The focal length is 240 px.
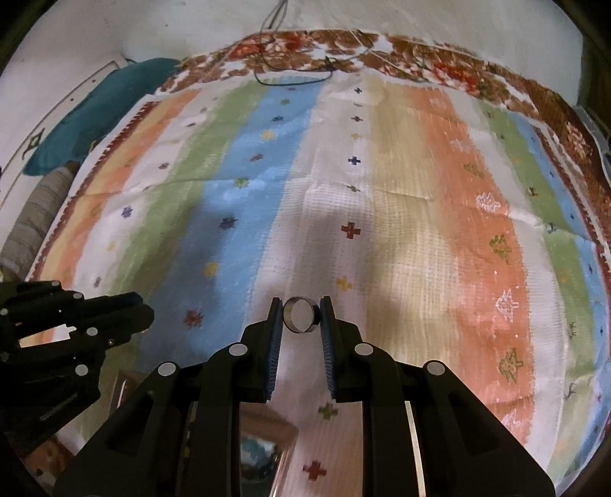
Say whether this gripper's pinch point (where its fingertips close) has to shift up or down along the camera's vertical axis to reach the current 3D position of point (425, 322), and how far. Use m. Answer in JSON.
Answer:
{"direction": "down", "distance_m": 0.028}

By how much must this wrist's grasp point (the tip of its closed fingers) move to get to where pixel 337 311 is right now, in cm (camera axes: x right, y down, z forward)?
(2.6, 1.6, 6.5)

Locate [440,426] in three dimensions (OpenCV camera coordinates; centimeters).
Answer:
(3.6, 4.7, 4.2)

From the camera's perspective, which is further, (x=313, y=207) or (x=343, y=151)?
(x=343, y=151)

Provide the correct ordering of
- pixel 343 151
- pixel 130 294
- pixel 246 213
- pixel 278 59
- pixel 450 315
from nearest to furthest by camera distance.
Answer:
pixel 130 294, pixel 450 315, pixel 246 213, pixel 343 151, pixel 278 59

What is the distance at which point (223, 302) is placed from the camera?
0.213 m

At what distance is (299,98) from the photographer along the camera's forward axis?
39.3 cm

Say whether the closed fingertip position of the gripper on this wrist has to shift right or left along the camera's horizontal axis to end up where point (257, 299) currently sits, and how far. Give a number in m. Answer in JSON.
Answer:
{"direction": "left", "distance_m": 0.045}

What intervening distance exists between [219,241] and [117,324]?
0.162m

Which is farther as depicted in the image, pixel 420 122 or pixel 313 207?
pixel 420 122

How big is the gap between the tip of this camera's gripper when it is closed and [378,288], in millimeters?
97

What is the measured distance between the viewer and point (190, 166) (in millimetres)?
325

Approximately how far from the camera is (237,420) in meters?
0.051

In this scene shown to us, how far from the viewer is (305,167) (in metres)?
0.285

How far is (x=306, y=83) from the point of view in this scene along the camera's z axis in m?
0.431

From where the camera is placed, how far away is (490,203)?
235 millimetres

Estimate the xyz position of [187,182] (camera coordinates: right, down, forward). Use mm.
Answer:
(-171, -98, 302)

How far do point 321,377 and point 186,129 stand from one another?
19.06 inches

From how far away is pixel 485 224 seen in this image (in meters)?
0.221

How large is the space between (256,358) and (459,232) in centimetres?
24.3

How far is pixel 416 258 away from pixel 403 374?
6.43 inches

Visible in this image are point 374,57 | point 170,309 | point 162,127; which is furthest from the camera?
point 374,57

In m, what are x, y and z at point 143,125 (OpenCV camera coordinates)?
(-0.443, -0.341, 0.461)

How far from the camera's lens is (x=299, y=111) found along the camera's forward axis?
0.365 meters

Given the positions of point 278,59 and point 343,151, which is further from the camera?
point 278,59

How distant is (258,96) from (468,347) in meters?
0.552
